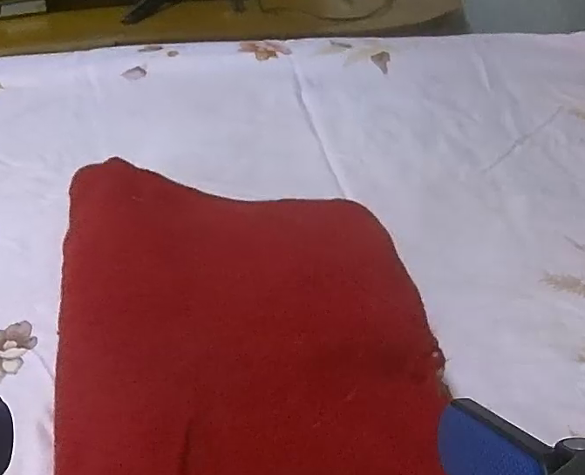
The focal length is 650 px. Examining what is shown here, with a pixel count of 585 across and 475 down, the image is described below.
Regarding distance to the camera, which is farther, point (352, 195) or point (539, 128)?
point (539, 128)

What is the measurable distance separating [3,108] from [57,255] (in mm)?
285

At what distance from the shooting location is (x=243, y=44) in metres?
0.836

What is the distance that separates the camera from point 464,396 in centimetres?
40.1

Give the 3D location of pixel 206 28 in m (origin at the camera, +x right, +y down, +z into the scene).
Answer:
(-0.149, -0.374, 1.119)

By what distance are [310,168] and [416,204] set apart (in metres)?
0.105

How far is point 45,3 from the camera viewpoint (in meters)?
1.171

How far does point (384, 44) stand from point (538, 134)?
271 mm

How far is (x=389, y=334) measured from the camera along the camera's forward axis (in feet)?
1.223

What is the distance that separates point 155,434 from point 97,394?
42 millimetres

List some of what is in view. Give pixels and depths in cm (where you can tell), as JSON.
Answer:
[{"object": "low wooden stand", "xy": [71, 37]}, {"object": "pink floral bedsheet", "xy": [533, 168], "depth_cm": 62.3}, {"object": "red cloth", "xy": [237, 369], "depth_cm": 35.3}]

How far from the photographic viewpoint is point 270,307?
0.387 meters

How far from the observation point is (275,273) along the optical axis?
0.410m

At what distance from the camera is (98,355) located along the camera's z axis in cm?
35.1

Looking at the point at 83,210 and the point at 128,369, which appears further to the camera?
the point at 83,210

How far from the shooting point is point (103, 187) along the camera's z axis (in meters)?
0.474

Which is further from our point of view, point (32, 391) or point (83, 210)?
point (83, 210)

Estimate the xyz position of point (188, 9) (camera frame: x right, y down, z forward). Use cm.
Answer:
(-19.4, -44.2, 119.8)
